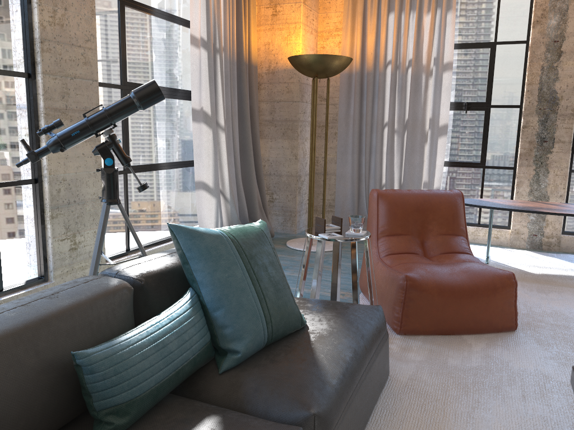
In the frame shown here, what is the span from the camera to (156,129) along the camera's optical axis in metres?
4.06

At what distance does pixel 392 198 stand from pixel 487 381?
1395 mm

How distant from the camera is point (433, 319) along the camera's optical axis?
2828mm

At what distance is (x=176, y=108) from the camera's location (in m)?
4.30

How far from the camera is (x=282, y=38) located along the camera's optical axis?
5.28m

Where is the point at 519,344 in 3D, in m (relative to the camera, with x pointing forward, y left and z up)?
(2.77, -1.30, -0.72)

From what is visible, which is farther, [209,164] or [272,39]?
[272,39]

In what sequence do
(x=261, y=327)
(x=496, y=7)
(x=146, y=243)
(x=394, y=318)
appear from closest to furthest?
(x=261, y=327) → (x=394, y=318) → (x=146, y=243) → (x=496, y=7)

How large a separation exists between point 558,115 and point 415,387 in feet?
12.2

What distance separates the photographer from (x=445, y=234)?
3385mm

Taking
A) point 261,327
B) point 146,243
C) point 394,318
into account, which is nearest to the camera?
point 261,327

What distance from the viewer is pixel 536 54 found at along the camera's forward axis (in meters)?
4.82

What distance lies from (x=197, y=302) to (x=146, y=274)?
0.64 ft

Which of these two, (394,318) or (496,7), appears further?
(496,7)

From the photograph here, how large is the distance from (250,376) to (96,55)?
2.61 metres

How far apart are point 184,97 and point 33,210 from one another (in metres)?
1.79

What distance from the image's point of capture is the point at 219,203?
14.8 ft

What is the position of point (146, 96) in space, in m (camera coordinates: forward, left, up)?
(2.61, 0.74, 0.62)

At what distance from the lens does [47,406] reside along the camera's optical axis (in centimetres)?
122

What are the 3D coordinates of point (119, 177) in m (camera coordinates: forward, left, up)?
(3.72, 1.25, 0.28)

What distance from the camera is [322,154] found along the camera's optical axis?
5840 mm

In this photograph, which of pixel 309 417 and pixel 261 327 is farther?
pixel 261 327

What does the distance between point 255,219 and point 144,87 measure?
2.48 meters
